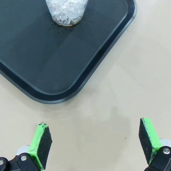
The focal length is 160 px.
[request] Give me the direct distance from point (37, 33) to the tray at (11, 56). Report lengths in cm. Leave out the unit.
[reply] 6.1
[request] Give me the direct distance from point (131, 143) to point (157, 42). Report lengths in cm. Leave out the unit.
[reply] 19.9
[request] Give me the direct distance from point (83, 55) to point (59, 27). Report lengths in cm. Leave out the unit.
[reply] 6.7
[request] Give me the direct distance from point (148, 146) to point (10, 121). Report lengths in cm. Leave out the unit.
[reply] 22.3
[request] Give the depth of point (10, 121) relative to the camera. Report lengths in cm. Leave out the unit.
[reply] 24.3
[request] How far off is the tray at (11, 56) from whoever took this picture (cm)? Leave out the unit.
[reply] 25.1
